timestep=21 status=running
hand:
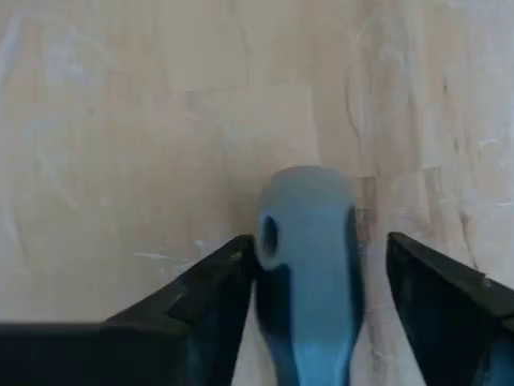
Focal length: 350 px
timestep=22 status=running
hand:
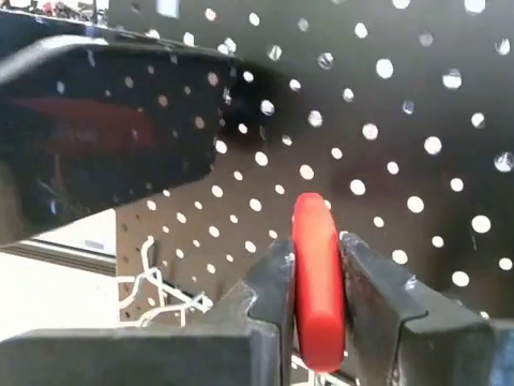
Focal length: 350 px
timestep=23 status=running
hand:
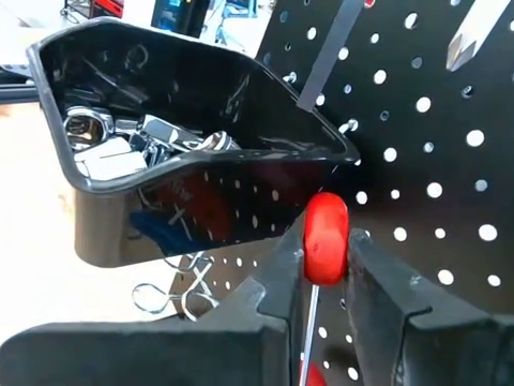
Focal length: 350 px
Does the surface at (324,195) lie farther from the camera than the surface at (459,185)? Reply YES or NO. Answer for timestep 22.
YES
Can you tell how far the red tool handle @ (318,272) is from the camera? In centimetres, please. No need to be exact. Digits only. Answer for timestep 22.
9
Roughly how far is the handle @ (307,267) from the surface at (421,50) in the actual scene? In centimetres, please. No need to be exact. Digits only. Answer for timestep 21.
8
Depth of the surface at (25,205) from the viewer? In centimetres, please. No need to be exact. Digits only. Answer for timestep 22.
10
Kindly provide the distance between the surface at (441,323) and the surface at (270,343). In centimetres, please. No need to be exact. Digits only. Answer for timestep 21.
5
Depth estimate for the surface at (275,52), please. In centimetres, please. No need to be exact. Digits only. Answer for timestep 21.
11
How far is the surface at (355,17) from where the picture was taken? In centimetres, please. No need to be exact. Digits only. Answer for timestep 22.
14
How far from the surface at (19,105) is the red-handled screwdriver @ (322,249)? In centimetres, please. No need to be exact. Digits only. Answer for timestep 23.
60
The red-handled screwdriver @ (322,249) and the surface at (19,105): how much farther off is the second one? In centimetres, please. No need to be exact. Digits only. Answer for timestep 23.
45
